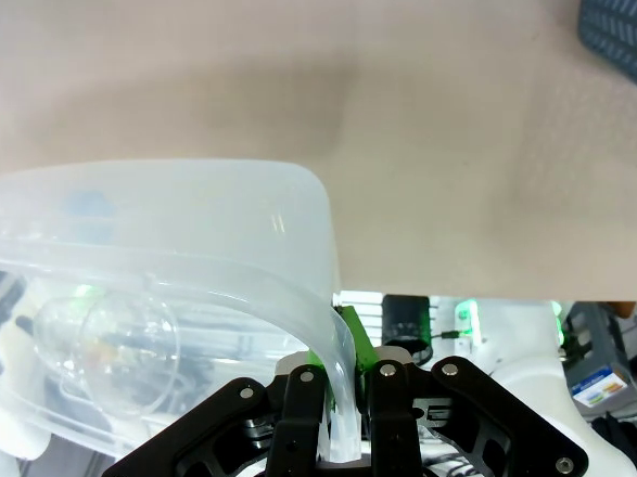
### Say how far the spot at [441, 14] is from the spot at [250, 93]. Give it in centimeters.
Approx. 15.9 centimeters

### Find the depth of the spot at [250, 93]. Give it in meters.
Approx. 0.299 meters

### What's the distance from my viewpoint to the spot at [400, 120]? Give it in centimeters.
Approx. 29.7 centimeters

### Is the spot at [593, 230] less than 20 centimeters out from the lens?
Nope

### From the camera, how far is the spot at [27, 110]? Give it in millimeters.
Approx. 325 millimeters

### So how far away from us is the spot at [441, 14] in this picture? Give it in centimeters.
Approx. 24.0 centimeters

